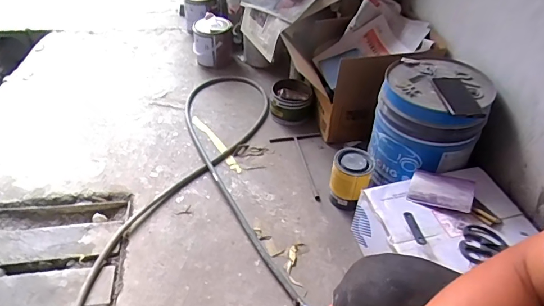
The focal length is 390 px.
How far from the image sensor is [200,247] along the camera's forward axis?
3.344 ft

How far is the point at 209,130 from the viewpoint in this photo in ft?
4.54

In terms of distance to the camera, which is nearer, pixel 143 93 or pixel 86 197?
pixel 86 197

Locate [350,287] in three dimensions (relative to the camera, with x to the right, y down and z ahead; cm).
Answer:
(8.9, 15.2, 44.6)

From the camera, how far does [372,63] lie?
3.665ft

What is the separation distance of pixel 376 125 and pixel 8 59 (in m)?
1.81

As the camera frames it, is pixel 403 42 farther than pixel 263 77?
No

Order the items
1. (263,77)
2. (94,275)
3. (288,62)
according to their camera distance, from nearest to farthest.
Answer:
(94,275) → (288,62) → (263,77)

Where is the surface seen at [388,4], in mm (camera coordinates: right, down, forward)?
(403, -516, 1368)

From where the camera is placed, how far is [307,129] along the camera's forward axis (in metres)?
1.41

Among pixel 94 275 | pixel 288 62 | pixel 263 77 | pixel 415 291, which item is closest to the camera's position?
pixel 415 291

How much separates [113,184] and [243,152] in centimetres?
41.0

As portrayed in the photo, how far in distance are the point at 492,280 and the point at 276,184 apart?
87.8 cm

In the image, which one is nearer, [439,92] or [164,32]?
[439,92]

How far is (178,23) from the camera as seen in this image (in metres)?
2.01

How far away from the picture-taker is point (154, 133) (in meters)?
1.37

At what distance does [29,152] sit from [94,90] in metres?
0.37

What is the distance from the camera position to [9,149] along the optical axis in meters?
1.28

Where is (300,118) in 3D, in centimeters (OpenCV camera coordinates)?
(10.2, -12.2, 141.5)

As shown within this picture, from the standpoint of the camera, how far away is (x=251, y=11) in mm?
1452

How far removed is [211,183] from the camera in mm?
1185

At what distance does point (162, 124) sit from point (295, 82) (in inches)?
20.20

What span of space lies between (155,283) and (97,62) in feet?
3.73
